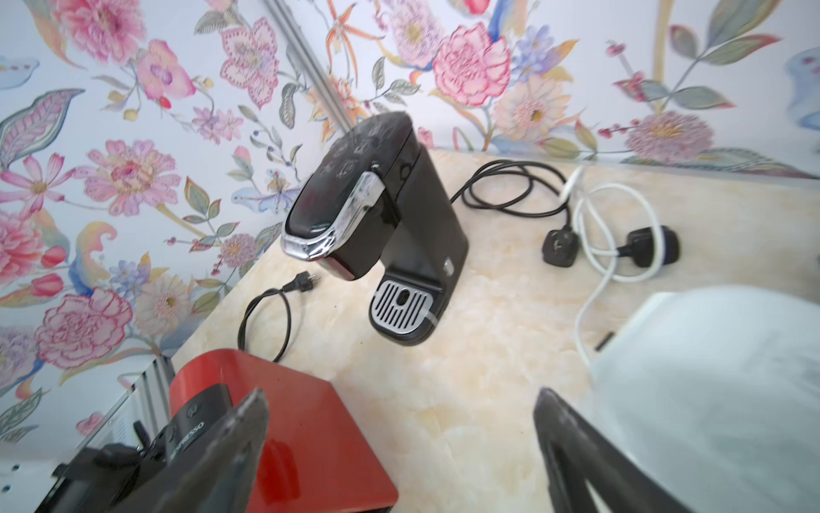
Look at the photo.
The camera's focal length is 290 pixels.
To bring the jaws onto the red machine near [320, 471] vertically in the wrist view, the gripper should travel 20.3 centimeters down.
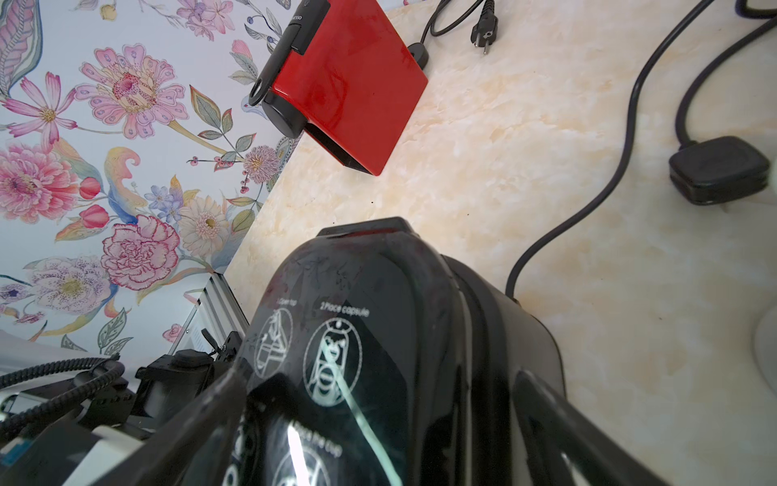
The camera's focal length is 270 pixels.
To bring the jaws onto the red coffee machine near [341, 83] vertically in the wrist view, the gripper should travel 9.2 centimeters up.
